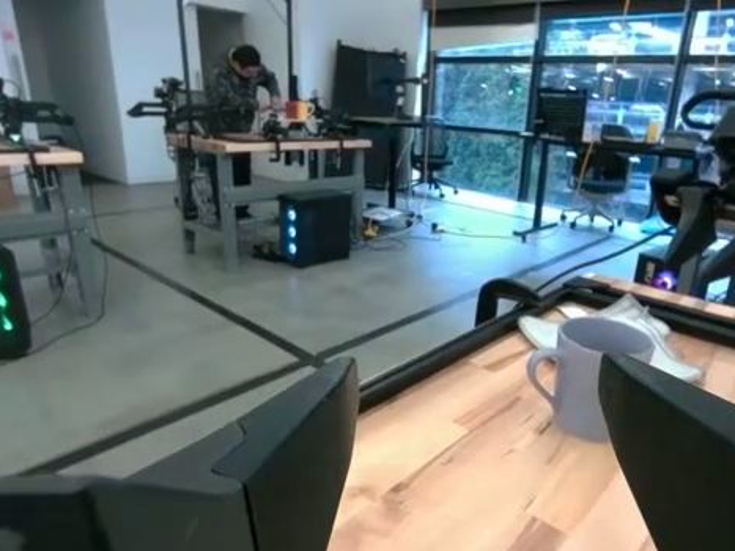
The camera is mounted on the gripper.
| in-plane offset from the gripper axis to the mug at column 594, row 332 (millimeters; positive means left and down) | [-156, 165] |
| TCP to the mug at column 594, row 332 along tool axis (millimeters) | 379 |
